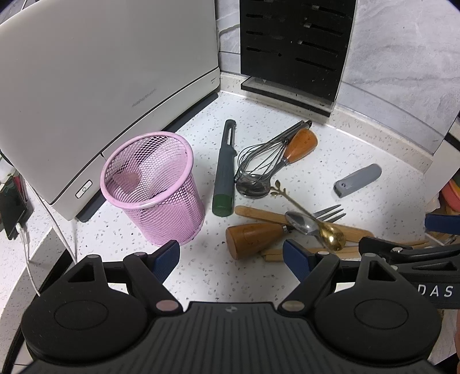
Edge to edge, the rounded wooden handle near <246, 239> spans 2.9cm.
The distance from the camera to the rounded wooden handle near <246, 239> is 20.8cm.
